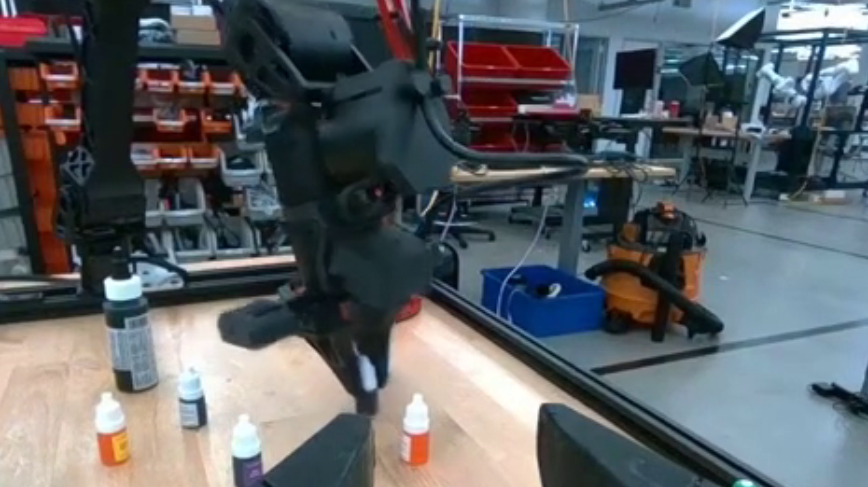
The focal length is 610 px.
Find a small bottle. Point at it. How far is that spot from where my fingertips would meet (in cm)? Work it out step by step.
Where the fingertips would meet: pixel (457, 426), depth ≈ 10.9 cm
Small bottle: pixel (111, 417), depth ≈ 40.2 cm
Ahead = object depth − fingertip depth = 40.2 − 10.9 = 29.3 cm
Right of the fingertips ≈ -20.2 cm
Down from the fingertips ≈ 4.4 cm
Straight-line distance = √(ahead² + right² + down²) = √(29.3² + (-20.2)² + 4.4²) = 35.9 cm
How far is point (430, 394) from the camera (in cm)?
51.1
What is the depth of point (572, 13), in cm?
469.2
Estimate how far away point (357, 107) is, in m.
0.348
